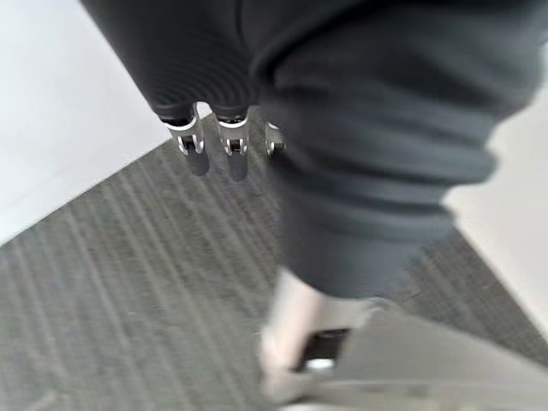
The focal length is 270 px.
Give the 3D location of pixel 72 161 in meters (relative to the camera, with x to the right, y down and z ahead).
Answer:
(-0.475, -0.138, 0.611)

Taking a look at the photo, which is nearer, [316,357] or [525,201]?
[316,357]

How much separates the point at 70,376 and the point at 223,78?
814mm

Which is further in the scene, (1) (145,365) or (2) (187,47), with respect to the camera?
(1) (145,365)

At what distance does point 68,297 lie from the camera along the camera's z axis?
0.65 m

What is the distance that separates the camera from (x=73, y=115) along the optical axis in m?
0.52

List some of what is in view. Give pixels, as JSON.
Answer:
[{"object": "floor", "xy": [104, 300]}]

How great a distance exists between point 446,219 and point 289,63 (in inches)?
2.35

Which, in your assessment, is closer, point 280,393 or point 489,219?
point 280,393

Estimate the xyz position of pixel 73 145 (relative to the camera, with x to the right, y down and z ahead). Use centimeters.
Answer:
(-44.8, -16.4, 57.9)

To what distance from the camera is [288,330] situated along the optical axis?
146 millimetres

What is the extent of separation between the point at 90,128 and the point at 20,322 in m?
0.51

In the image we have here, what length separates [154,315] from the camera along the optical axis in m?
0.62

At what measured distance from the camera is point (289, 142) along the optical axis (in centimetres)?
6.9

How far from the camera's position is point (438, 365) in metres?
0.23

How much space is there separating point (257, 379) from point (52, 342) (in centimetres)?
49.9

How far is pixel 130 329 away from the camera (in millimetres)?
620

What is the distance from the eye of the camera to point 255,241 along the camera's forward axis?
0.63 metres
